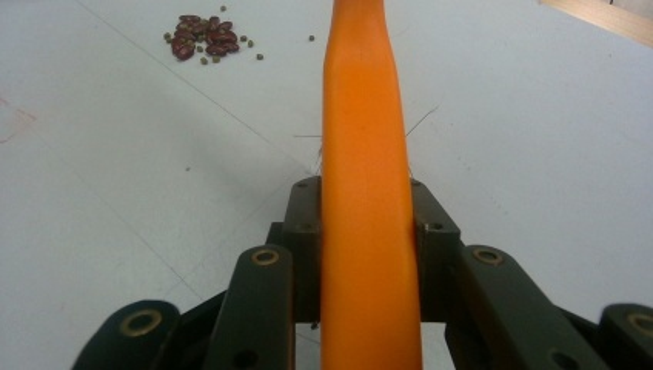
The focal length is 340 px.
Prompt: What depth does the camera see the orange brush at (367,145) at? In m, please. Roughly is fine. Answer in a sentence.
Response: In this image, the depth of the orange brush at (367,145) is roughly 0.09 m.

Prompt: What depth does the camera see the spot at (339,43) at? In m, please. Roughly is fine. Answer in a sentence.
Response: In this image, the depth of the spot at (339,43) is roughly 0.12 m.

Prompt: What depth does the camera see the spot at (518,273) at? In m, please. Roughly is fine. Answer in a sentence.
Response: In this image, the depth of the spot at (518,273) is roughly 0.07 m.

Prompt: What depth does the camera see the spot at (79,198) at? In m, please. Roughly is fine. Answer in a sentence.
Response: In this image, the depth of the spot at (79,198) is roughly 0.19 m.

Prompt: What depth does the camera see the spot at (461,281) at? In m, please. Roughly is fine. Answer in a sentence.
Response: In this image, the depth of the spot at (461,281) is roughly 0.07 m.

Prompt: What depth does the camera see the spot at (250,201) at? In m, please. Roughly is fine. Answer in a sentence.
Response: In this image, the depth of the spot at (250,201) is roughly 0.19 m.

